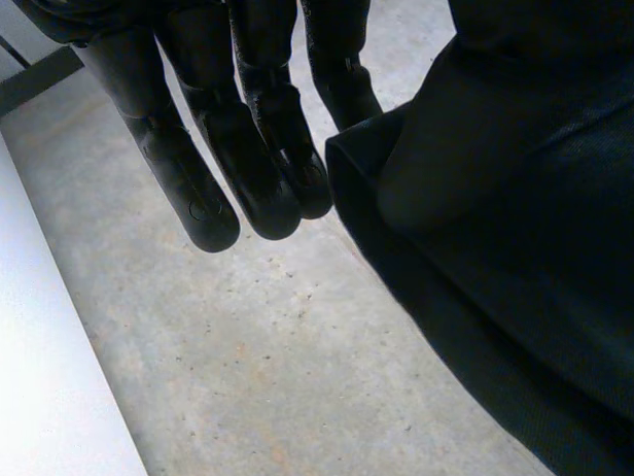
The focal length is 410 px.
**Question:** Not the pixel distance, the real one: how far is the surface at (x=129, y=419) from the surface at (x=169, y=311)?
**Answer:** About 21.8 centimeters.

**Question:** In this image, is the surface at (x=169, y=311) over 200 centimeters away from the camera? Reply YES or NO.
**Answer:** NO.

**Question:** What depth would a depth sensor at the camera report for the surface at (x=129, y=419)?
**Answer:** About 78.0 centimeters.

